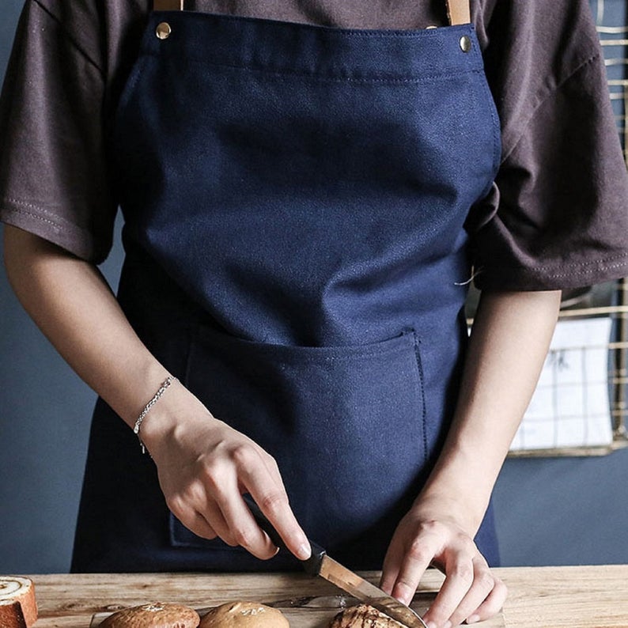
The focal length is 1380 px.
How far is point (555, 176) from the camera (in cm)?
118.6
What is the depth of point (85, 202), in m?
1.15
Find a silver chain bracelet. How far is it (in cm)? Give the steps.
Location: (148, 409)
Endpoints: (141, 452), (168, 376)
Size in the image = sqrt((168 - 141)^2 + (452 - 376)^2) = 81 px
Actual size ≈ 6.5 cm
Distance from the camera = focal length * actual size / size in the image = 1380 * 6.5 / 81 = 110.7 cm
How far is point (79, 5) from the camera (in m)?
1.10
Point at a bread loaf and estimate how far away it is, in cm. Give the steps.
Location: (153, 617)
Endpoints: (100, 624), (198, 614)
Size in the image = sqrt((198 - 100)^2 + (624 - 614)^2) = 99 px
Actual size ≈ 7.4 cm
Distance from the camera = focal length * actual size / size in the image = 1380 * 7.4 / 99 = 103.2 cm
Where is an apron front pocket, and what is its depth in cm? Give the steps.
Location: (323, 425)
Endpoints: (197, 337), (415, 491)
Size in the image = sqrt((415 - 197)^2 + (491 - 337)^2) = 267 px
Actual size ≈ 22.3 cm
Distance from the camera = focal length * actual size / size in the image = 1380 * 22.3 / 267 = 115.3 cm
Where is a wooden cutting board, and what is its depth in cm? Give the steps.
Location: (321, 610)
Endpoints: (93, 616), (501, 616)
Size in the image = 501 - 93 = 408 px
Actual size ≈ 32.2 cm
Distance from the camera = focal length * actual size / size in the image = 1380 * 32.2 / 408 = 108.9 cm
